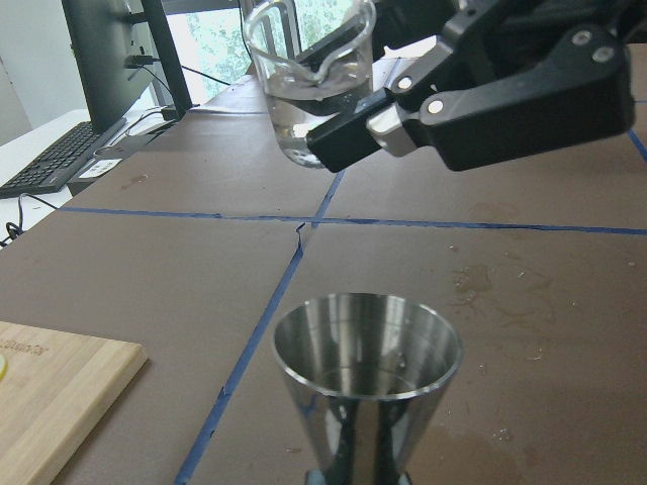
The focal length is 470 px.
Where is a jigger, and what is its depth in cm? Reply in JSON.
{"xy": [369, 363], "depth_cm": 14.1}
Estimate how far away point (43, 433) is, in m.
0.34
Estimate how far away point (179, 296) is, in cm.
48.1
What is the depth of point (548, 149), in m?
0.14
